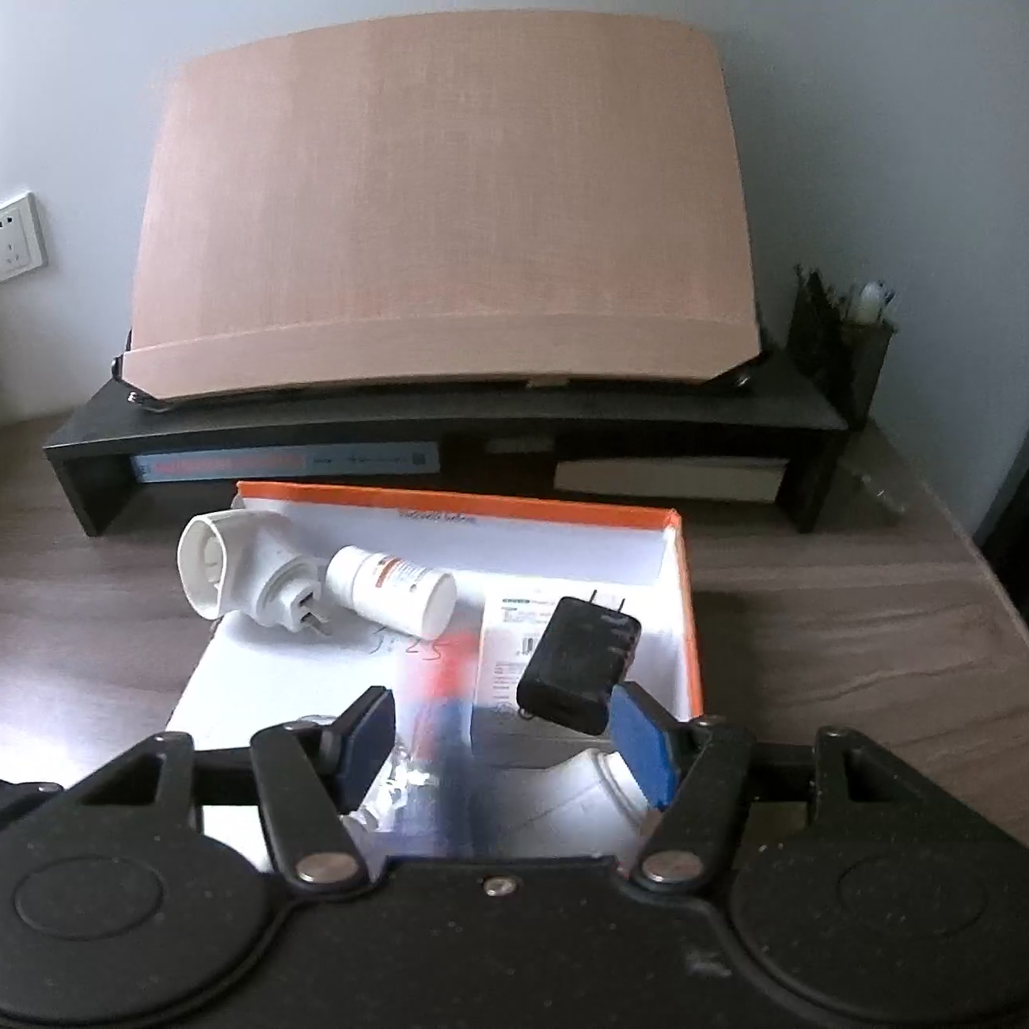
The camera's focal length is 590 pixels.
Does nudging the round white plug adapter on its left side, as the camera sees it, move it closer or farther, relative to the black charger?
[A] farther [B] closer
[B] closer
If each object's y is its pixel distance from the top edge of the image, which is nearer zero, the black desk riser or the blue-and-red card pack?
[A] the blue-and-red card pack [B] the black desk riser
[B] the black desk riser
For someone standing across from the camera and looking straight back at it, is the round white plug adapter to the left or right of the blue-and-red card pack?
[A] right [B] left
[A] right
